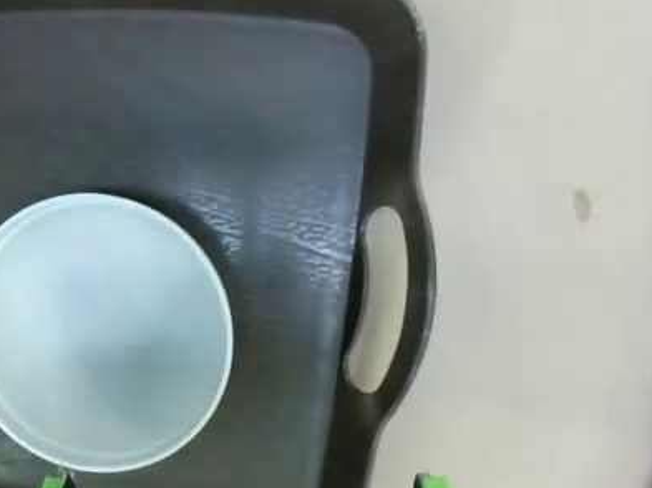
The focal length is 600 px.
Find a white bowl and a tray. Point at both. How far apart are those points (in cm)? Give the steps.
White bowl: pixel (95, 352), depth ≈ 27.6 cm
Tray: pixel (199, 102), depth ≈ 26.4 cm
Gap in the image plane ≈ 12.5 cm
Depth gap = 27.6 − 26.4 = 1.2 cm
Straight-line distance = √(gap in the image plane² + depth gap²) = √(12.5² + 1.2²) = 12.6 cm
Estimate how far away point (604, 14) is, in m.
0.245
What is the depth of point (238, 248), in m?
0.277
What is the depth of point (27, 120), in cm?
27.0
